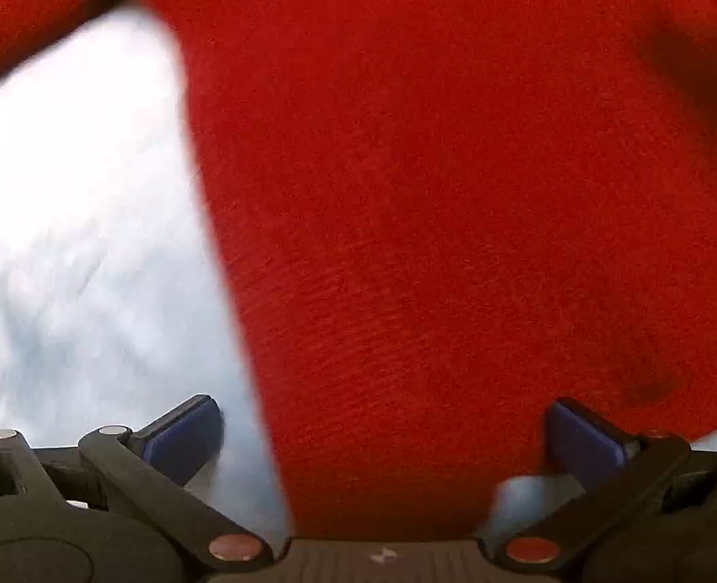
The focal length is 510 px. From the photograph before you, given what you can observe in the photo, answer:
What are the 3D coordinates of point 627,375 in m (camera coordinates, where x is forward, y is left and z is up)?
(0.151, -0.090, -0.029)

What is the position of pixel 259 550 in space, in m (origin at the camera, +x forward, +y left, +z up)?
(0.062, 0.014, -0.036)

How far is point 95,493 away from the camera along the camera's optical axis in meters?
0.085

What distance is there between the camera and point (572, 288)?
0.157 metres

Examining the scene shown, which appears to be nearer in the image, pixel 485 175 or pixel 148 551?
pixel 148 551

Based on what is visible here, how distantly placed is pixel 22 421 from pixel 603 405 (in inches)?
8.93

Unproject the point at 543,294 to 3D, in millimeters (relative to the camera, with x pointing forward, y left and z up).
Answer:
(158, -61, -1)

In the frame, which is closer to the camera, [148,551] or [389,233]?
[148,551]

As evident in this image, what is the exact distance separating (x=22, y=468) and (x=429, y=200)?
5.82 inches

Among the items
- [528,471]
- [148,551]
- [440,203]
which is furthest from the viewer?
[440,203]

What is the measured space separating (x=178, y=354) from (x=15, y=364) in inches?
3.53

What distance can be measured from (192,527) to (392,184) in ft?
0.455

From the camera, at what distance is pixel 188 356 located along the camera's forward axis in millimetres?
172

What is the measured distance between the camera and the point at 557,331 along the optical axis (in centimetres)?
15.5

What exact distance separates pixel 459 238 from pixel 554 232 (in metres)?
0.033

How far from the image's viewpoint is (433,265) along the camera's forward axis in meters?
0.165

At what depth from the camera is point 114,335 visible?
181 millimetres

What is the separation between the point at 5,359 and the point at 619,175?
27.0 centimetres

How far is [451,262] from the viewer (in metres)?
0.165

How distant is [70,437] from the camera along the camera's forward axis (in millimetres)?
168

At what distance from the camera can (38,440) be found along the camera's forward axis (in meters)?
0.170

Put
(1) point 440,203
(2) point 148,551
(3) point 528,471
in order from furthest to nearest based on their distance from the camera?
(1) point 440,203, (3) point 528,471, (2) point 148,551

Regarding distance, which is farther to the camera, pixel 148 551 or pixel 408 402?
pixel 408 402
